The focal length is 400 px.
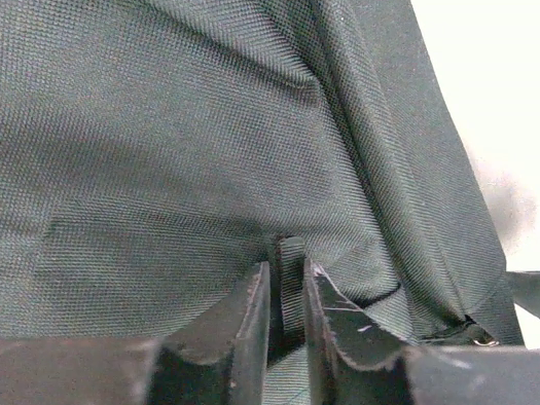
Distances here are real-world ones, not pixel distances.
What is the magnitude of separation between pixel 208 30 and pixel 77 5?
0.106 feet

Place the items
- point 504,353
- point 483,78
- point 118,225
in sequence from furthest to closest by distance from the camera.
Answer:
point 483,78 > point 118,225 > point 504,353

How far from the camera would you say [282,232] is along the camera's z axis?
13.0 cm

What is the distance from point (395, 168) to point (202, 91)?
65mm

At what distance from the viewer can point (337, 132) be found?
126 millimetres

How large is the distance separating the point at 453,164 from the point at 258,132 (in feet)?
0.297

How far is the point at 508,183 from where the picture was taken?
242mm

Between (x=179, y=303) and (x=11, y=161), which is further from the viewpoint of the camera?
(x=179, y=303)

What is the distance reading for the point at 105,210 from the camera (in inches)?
4.60

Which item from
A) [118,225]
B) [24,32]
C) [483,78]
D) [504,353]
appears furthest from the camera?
[483,78]

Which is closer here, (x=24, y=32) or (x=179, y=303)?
(x=24, y=32)

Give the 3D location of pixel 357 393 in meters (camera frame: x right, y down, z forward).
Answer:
(0.011, 0.024, 0.049)

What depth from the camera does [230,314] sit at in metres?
0.094

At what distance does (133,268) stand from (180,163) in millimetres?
36

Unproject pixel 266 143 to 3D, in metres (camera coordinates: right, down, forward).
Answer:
(-0.001, -0.017, 0.120)

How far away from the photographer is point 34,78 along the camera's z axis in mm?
103

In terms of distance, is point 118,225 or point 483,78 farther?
point 483,78

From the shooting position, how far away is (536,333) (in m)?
0.273

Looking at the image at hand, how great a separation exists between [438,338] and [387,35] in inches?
4.72

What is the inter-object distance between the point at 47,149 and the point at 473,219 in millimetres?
159

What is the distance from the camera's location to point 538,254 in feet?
0.850

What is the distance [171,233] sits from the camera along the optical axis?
0.406 ft

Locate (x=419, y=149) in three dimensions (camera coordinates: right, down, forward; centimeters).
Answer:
(5.4, -1.9, 14.5)
